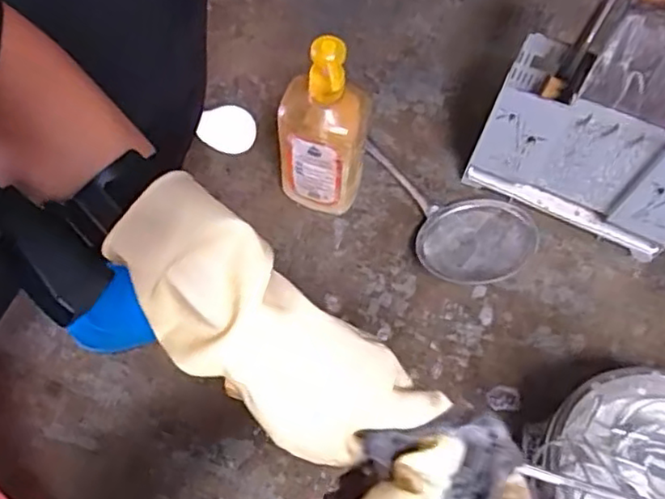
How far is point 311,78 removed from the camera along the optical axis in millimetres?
621

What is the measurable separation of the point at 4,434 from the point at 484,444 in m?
0.541

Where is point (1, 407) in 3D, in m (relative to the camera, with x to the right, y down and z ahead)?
(-0.355, 0.169, 0.683)

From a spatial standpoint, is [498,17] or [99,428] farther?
[498,17]

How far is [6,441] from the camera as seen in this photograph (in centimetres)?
66.7

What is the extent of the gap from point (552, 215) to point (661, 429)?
266 mm

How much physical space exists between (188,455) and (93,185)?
437mm

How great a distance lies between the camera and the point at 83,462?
26.29 inches

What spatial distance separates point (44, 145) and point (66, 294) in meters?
0.081

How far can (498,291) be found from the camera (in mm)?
768

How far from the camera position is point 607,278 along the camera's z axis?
0.778m

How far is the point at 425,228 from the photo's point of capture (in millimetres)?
759

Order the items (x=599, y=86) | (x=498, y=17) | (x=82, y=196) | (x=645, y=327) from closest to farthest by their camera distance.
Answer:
(x=82, y=196) → (x=599, y=86) → (x=645, y=327) → (x=498, y=17)

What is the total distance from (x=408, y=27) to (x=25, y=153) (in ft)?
2.329

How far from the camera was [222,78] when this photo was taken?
86.8 centimetres

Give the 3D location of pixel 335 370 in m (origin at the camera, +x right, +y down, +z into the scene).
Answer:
(0.001, 0.065, 0.348)

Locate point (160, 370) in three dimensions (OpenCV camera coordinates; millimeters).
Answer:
(-190, 133, 709)

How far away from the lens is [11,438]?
0.669 meters

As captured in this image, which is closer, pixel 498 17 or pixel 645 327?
pixel 645 327

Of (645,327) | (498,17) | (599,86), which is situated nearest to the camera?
(599,86)

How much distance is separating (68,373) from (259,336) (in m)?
0.456

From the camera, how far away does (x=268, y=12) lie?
3.021ft

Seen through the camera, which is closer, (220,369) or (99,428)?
(220,369)
